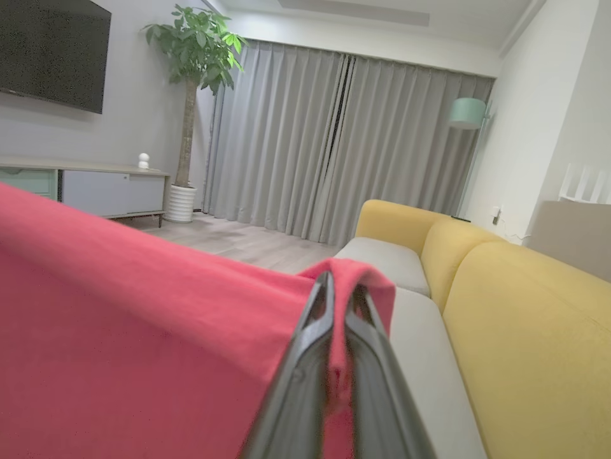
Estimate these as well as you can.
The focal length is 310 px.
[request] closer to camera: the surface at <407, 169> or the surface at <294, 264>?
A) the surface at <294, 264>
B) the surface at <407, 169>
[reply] A) the surface at <294, 264>
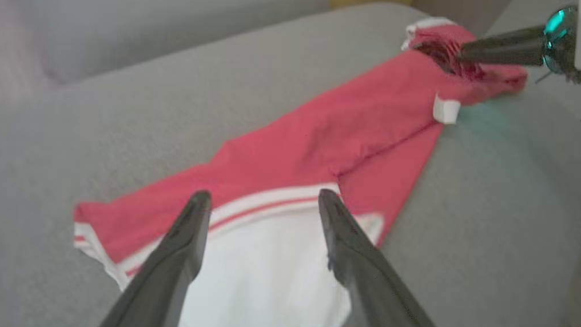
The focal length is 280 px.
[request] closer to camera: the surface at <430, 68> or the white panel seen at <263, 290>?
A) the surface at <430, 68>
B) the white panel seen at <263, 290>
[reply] B) the white panel seen at <263, 290>
